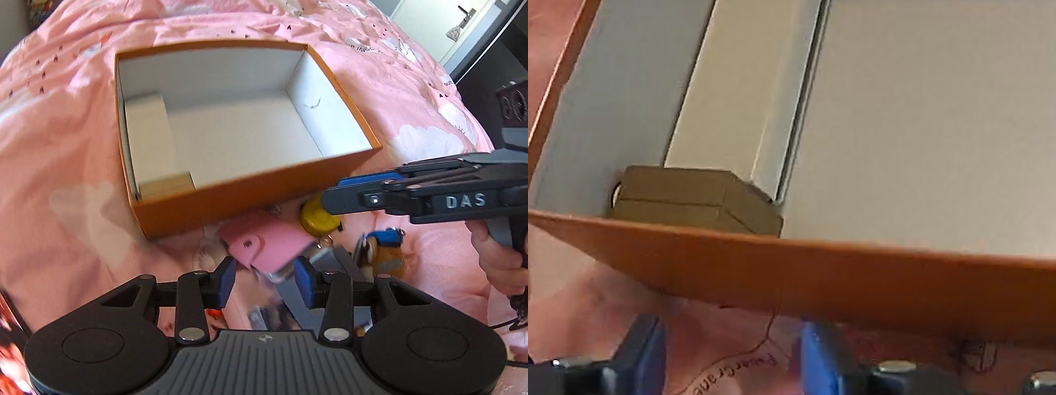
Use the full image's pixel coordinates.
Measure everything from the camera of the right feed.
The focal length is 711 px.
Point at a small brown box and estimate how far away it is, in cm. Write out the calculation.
Pixel: (700, 198)
Opposite edges: (613, 189), (775, 206)
Span in the image = sqrt((775 - 613)**2 + (206 - 189)**2) = 163 px
True span ~ 7.8 cm
Depth = focal length * true span / span in the image = 711 * 7.8 / 163 = 34.0 cm
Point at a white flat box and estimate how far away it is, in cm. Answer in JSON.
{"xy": [756, 58], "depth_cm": 37.3}
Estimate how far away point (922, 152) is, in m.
0.332
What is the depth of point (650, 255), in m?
0.280
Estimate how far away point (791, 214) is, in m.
0.352
